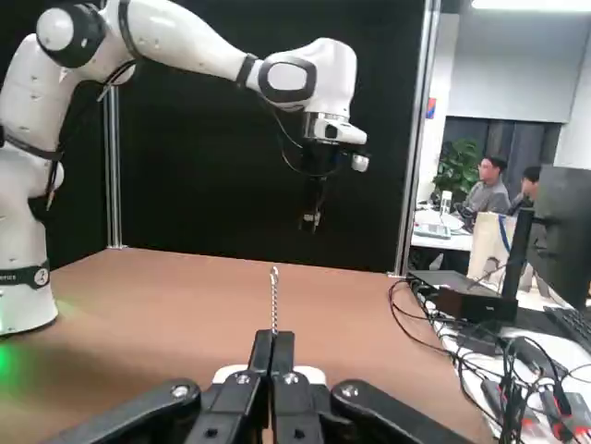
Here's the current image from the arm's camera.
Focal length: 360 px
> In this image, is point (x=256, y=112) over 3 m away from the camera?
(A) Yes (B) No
B
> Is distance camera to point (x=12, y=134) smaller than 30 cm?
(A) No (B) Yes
A
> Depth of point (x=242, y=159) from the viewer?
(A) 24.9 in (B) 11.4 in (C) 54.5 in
C
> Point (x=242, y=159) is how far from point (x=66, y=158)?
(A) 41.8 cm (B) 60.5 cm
B
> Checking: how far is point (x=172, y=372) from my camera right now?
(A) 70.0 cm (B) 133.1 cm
A
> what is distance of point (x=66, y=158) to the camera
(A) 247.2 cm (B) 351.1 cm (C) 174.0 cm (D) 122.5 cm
D
